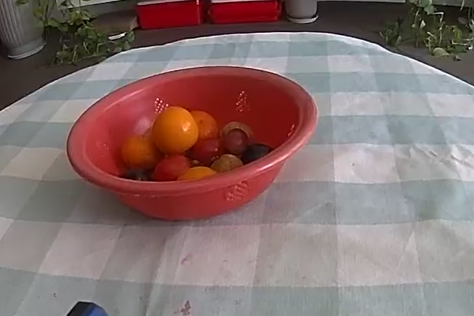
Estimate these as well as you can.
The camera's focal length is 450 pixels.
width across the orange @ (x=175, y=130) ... 3.7 centimetres
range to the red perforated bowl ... 38.5 centimetres
